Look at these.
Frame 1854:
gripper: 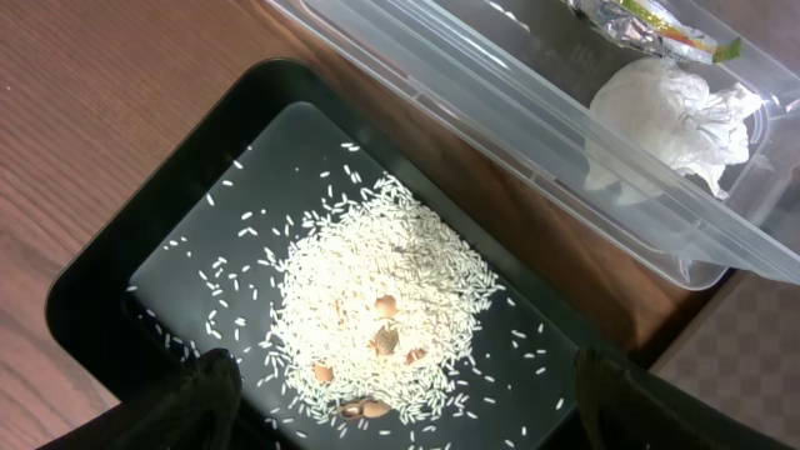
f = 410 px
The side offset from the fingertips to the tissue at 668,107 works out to 13cm to the right.
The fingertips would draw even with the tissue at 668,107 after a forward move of 14cm.
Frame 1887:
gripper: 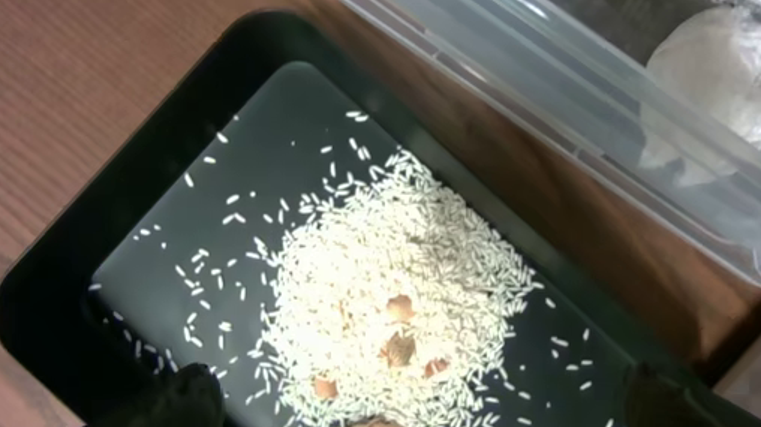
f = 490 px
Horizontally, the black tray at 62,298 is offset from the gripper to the left.
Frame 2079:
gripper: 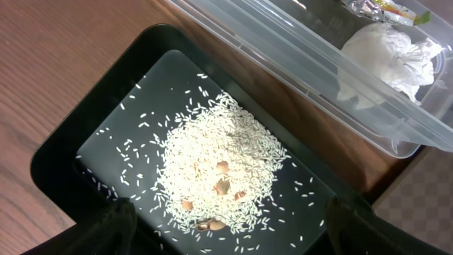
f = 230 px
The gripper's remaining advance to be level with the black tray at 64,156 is 12cm.
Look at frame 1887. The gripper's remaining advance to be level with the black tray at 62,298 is 12cm.
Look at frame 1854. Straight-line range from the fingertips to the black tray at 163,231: 20cm.
